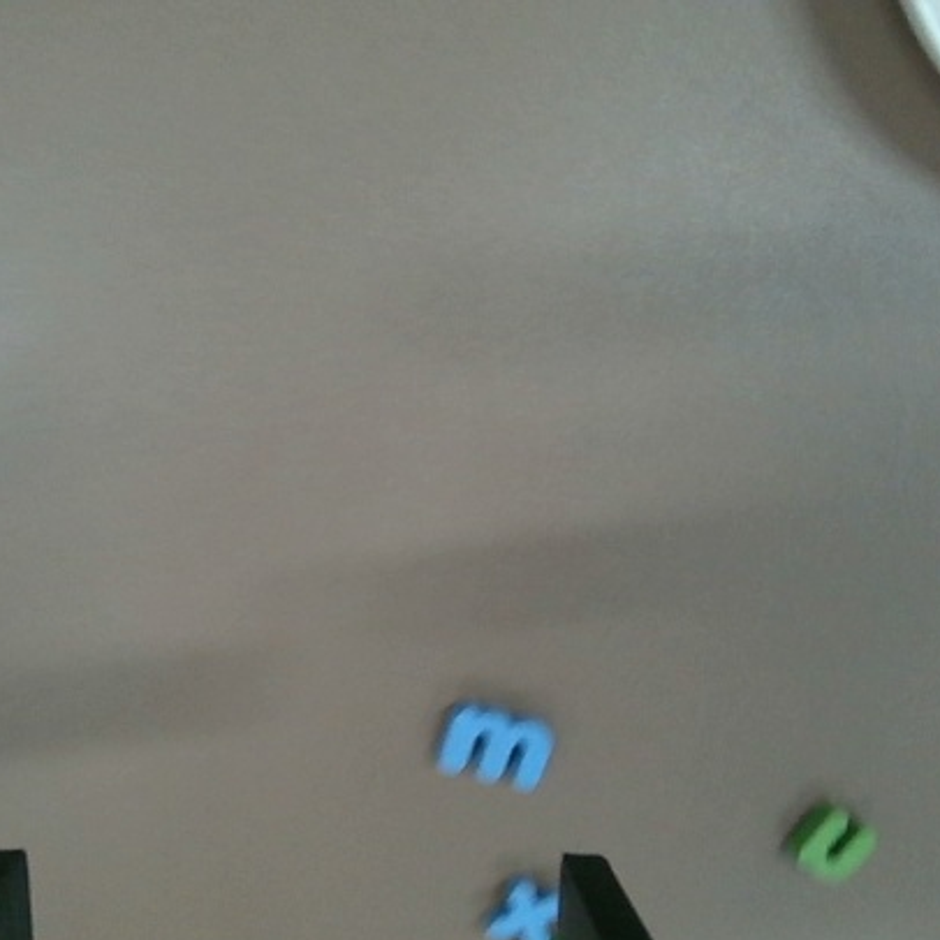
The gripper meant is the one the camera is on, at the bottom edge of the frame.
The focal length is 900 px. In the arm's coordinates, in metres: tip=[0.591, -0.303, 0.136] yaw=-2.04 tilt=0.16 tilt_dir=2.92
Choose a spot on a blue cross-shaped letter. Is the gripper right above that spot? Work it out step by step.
Blue cross-shaped letter: pixel (524, 920)
Spot straight below the gripper: (301, 644)
Offset right in the picture ≈ 0.078 m
Offset up in the picture ≈ -0.110 m
Picture right, in the arm's axes = (cos(yaw), sin(yaw)) = (cos(-2.04), sin(-2.04)) = (-0.452, -0.892)
Picture up, in the arm's axes = (-sin(yaw), cos(yaw)) = (0.892, -0.452)
Move = offset right × picture right + offset up × picture up = 0.078 × (-0.452, -0.892) + (-0.110) × (0.892, -0.452) = (-0.133, -0.020) m
Goal = tip + move = (0.591, -0.303) + (-0.133, -0.020) = (0.458, -0.323) m
Distance to move = √((-0.133)² + (-0.020)²) = 0.134 m
Lined up (within 0.02 m)? 0.134 ≥ 0.02, so no
